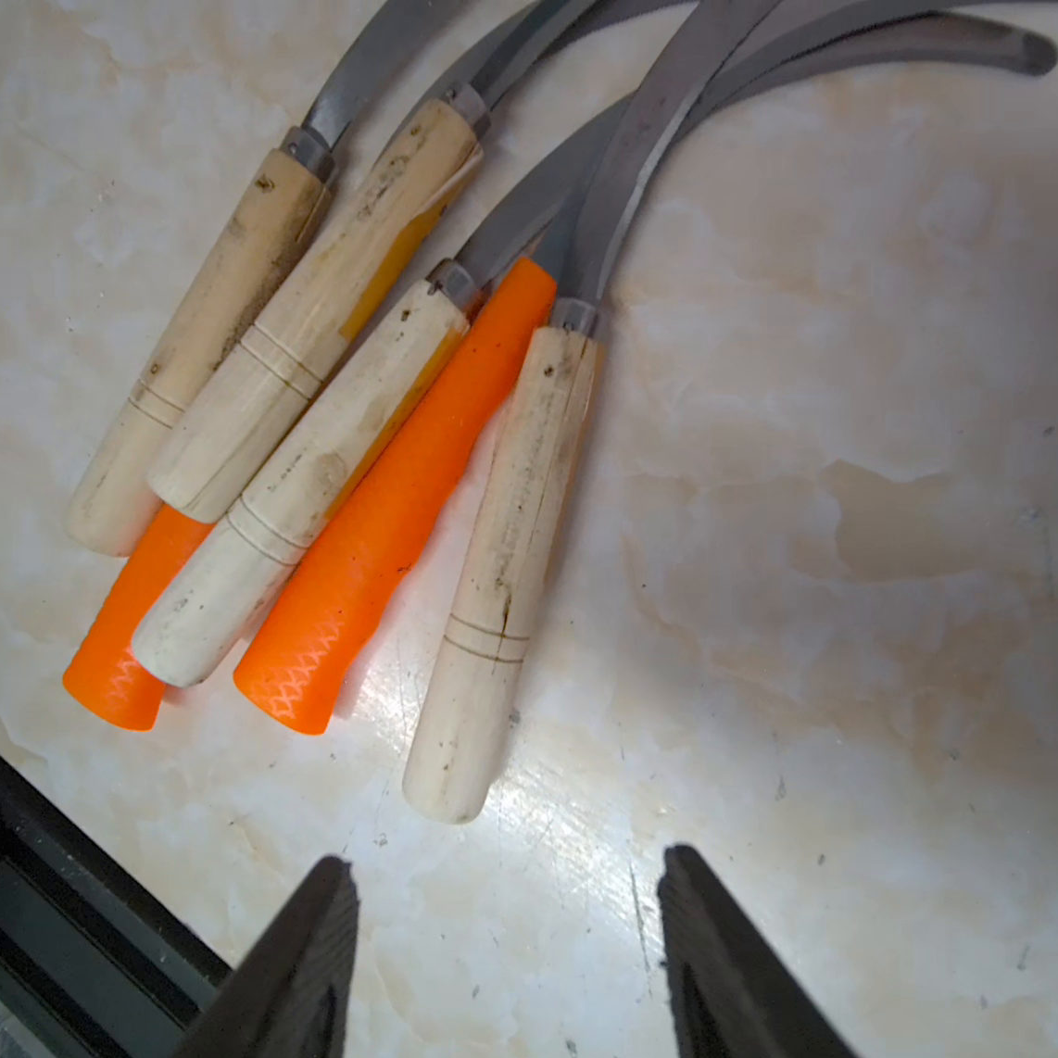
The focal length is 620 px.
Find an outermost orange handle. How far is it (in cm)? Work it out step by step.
Pixel: (329, 608)
Endpoints: (271, 715), (523, 259)
Apparent size = √((523 − 271)² + (715 − 259)²) = 521 px
Actual size ≈ 14.3 cm
Depth = focal length × actual size ÷ apparent size = 620 × 14.3 ÷ 521 = 17.0 cm
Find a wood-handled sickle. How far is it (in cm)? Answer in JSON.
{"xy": [539, 442], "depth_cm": 16.6}
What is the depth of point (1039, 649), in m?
0.158
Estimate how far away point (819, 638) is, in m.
0.169
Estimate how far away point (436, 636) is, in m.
0.192
